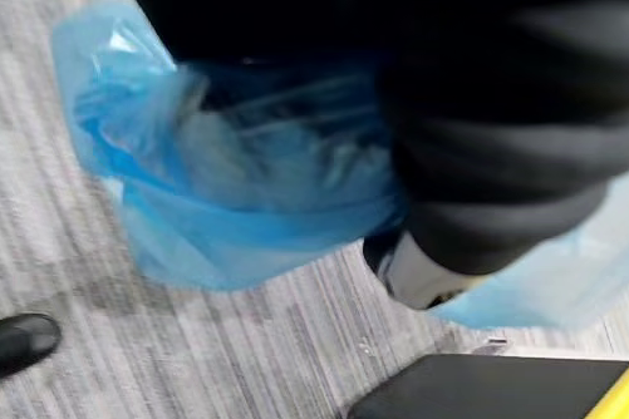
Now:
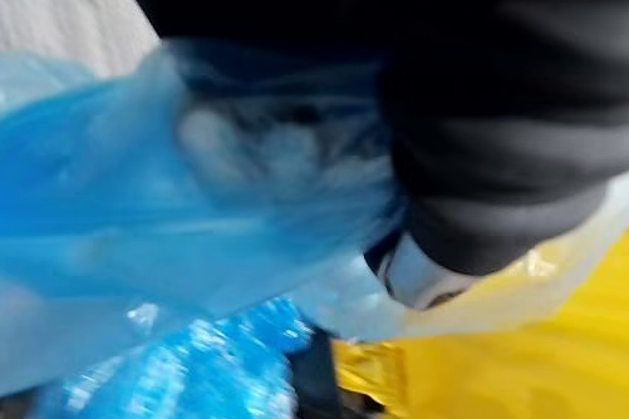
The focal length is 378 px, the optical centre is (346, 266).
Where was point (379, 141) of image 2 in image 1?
on the gripper
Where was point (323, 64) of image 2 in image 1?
on the gripper
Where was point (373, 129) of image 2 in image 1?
on the gripper
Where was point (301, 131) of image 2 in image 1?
moved
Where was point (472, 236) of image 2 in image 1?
on the gripper
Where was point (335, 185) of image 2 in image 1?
moved
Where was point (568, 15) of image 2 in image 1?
on the gripper
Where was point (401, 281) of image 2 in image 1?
on the gripper
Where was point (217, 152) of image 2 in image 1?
moved
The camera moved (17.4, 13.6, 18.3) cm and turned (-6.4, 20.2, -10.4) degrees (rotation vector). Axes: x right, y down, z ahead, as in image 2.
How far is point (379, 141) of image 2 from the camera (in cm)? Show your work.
In image 1: it moves with the camera, so can't triangulate
Depth by eye: about 8.2 cm
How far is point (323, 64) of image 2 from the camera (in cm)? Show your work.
In image 1: it moves with the camera, so can't triangulate
Depth by eye: about 7.2 cm
